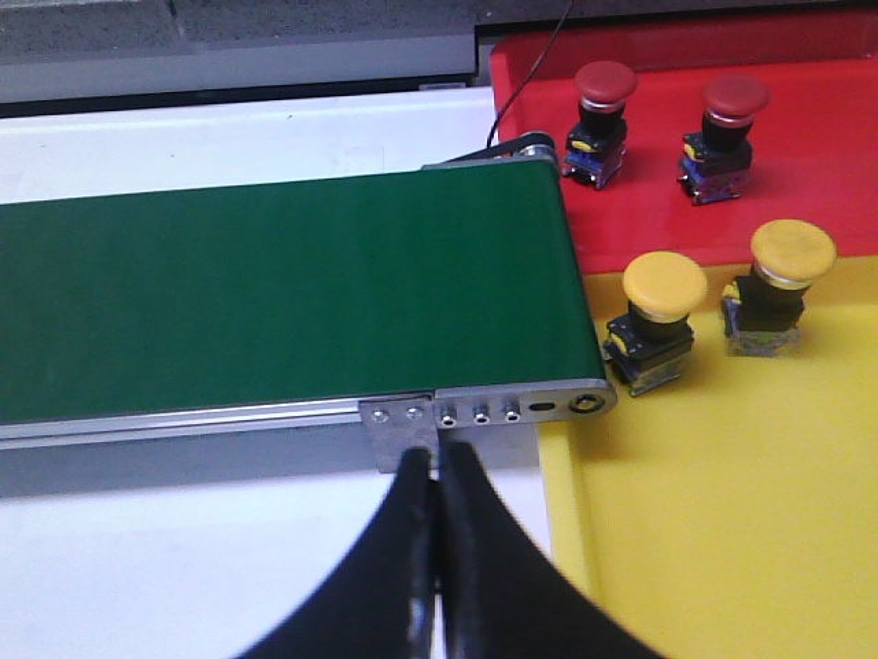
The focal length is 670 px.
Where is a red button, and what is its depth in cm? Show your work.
Location: (605, 83)
Edges: (575, 82), (637, 82)
Size in the image = 637 − 575 = 62 px
Actual size ≈ 3.7 cm
Depth = focal length × actual size / size in the image = 670 × 3.7 / 62 = 40.0 cm
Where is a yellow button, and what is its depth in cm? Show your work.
Location: (663, 282)
Edges: (639, 257), (691, 310)
Size in the image = √((691 − 639)² + (310 − 257)²) = 74 px
Actual size ≈ 3.6 cm
Depth = focal length × actual size / size in the image = 670 × 3.6 / 74 = 32.6 cm
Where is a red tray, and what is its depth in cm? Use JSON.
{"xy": [815, 136], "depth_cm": 48.8}
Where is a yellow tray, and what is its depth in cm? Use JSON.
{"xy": [715, 504], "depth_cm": 32.6}
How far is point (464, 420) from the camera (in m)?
0.30
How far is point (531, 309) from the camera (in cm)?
32.1
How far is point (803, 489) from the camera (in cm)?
32.6
